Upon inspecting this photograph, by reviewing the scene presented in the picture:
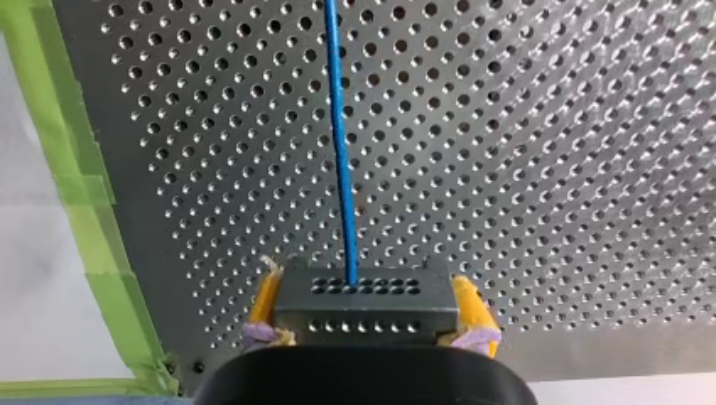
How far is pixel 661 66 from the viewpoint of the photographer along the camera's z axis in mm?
335

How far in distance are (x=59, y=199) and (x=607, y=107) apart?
41.0 cm

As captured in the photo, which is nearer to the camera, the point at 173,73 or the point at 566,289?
the point at 173,73

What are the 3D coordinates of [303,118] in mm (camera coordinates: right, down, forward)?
(-40, -69, 359)

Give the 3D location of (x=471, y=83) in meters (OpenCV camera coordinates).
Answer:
(0.075, -0.090, 0.343)

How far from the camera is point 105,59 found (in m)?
0.344

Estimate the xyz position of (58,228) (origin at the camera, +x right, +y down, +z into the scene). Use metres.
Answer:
(-0.244, 0.010, 0.414)

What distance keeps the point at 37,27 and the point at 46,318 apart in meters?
0.263

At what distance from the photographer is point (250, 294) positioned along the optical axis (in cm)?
43.9

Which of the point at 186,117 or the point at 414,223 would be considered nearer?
the point at 186,117

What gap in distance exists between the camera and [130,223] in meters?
0.408

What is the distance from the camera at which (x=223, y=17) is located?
1.075 feet

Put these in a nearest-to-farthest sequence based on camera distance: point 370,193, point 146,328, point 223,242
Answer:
1. point 370,193
2. point 223,242
3. point 146,328

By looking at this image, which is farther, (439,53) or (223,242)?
(223,242)

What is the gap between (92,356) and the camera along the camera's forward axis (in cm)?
48.8

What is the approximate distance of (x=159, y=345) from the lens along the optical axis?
47.2 centimetres

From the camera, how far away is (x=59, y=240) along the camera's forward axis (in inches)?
16.51

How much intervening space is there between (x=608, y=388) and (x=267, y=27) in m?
0.436

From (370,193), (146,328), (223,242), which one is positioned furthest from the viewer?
(146,328)

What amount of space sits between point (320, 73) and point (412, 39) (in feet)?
0.214

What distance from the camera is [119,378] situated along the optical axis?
50.6 centimetres

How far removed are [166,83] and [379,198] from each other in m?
0.171

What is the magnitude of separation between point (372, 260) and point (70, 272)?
25.8 cm
